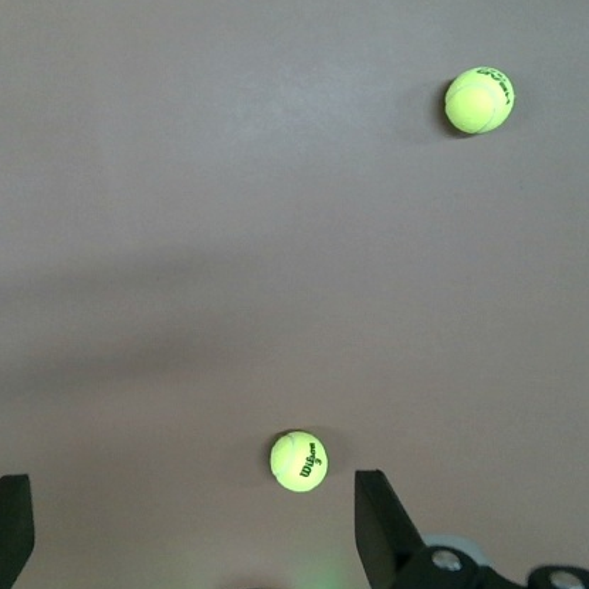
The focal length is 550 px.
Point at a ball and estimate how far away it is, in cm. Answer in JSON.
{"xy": [480, 94], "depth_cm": 56.1}
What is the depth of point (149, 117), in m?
0.611
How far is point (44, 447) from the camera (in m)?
0.692
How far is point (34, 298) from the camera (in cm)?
65.3
